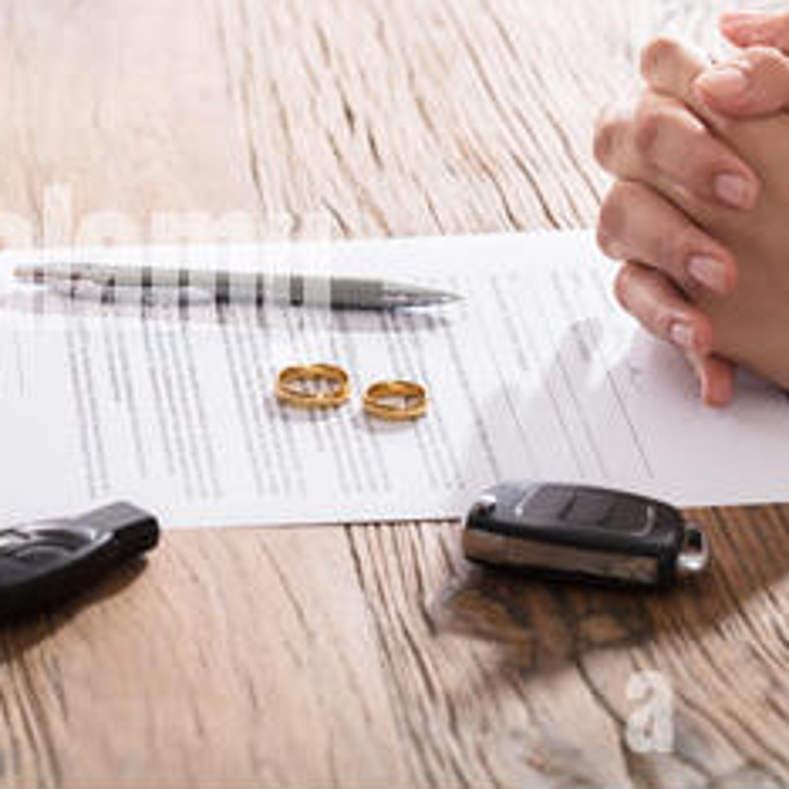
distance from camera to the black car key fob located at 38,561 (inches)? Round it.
It's roughly 32 inches from the lens.
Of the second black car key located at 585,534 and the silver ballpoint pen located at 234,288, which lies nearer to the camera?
That would be the second black car key.
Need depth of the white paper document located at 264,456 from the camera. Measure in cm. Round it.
About 88 centimetres from the camera.
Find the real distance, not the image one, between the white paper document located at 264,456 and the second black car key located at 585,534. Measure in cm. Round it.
10 centimetres
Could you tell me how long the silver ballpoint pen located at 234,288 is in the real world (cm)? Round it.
Around 14 centimetres, longest side.
